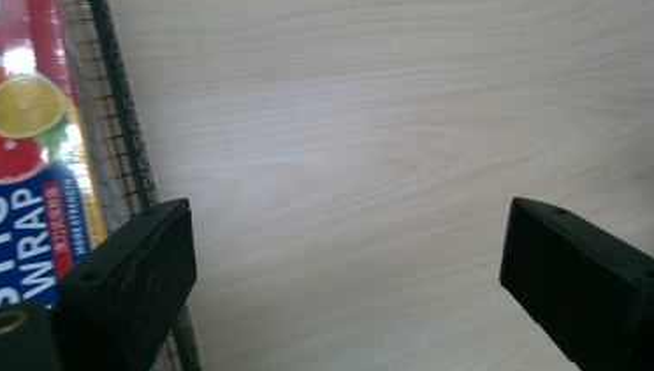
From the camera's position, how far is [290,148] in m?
0.270

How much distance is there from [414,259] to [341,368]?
0.093 meters

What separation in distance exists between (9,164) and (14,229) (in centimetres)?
2.7

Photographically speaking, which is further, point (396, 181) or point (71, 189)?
point (396, 181)

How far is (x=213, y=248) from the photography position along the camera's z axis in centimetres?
24.5

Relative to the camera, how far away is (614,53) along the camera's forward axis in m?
0.380

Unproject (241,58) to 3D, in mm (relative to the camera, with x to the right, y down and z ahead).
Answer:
(-60, -89, 269)

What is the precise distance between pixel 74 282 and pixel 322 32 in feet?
0.882

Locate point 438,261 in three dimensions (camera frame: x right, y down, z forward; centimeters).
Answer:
(8.5, 5.8, 29.2)

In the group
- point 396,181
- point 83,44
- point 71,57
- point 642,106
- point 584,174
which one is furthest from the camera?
point 642,106

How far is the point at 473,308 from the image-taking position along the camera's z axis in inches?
11.63

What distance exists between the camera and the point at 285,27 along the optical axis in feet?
0.928

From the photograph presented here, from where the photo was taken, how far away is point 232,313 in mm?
243

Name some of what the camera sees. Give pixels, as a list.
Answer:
- mesh (127, 130)

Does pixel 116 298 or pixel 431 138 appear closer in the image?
pixel 116 298

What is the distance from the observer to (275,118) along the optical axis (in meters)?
0.270

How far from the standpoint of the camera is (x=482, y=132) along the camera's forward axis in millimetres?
321

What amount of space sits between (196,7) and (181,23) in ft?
0.052
